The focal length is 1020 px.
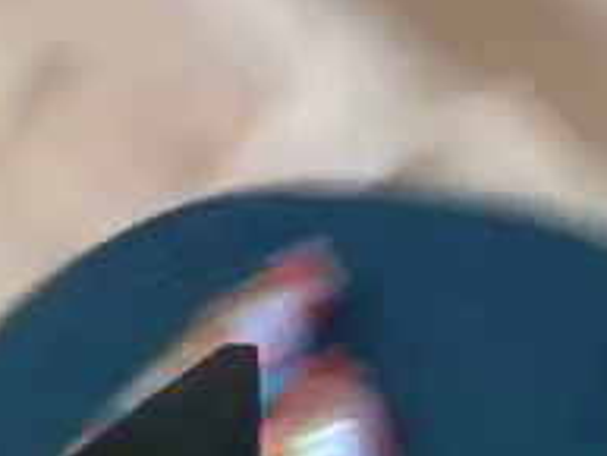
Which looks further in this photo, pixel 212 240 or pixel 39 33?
pixel 39 33

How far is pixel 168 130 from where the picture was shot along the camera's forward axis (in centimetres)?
31.6

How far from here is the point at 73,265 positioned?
12.76 inches

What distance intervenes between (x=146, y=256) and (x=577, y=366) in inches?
5.21

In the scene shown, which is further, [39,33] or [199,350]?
[39,33]

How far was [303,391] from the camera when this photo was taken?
0.914 ft

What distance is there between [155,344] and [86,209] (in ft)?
0.16

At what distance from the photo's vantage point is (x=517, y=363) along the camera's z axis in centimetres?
26.5

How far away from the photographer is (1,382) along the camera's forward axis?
1.084 feet

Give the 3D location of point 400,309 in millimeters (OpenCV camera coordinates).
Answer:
(27, 22, 279)

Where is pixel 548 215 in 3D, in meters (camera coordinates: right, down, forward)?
(0.065, -0.003, 0.266)

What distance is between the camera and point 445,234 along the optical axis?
10.86 inches

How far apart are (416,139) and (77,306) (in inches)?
4.70

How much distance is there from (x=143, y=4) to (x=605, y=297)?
0.17 meters

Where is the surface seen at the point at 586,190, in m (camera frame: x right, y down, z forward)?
(0.074, -0.010, 0.263)

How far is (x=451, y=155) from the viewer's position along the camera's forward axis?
0.28 meters

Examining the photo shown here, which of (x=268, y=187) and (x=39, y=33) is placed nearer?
(x=268, y=187)

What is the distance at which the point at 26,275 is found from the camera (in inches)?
13.08

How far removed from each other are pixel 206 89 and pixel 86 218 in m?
0.06

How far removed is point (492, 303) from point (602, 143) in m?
0.05

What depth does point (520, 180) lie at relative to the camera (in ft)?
0.89
